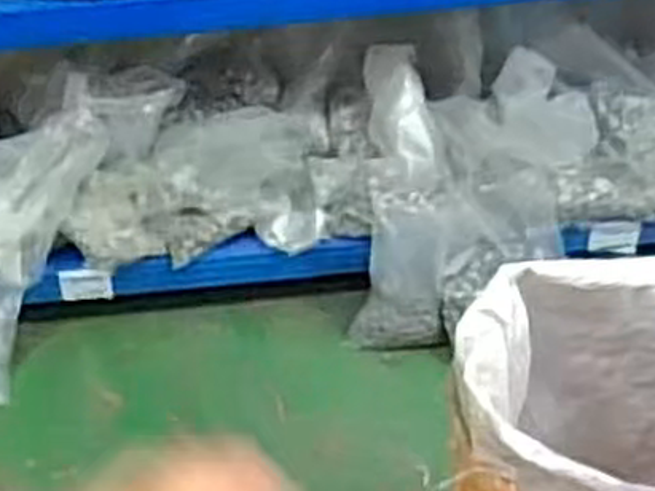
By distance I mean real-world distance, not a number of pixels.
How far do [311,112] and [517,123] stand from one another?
0.334m

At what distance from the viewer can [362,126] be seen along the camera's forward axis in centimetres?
191.3

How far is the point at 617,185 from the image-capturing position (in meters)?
1.942

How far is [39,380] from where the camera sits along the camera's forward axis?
1.752 meters

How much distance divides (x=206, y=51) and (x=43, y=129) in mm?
382

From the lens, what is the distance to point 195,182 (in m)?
1.818

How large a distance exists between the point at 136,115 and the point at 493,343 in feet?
4.349

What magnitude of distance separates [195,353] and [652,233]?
79.8 cm

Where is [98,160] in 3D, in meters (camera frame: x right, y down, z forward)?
(-0.356, -0.133, 1.740)

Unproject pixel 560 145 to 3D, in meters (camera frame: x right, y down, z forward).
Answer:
(0.363, -0.156, 1.879)

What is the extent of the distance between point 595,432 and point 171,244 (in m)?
1.202

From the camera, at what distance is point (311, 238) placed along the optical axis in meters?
1.863

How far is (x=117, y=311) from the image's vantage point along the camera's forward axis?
1.855 m

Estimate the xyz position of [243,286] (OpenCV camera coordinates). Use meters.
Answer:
(-0.140, 0.067, 1.863)

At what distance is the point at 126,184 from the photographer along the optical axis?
180.6 centimetres

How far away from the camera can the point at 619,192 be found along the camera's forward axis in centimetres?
194.8

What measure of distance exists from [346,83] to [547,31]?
13.35 inches

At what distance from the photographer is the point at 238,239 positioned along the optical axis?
1.843 metres
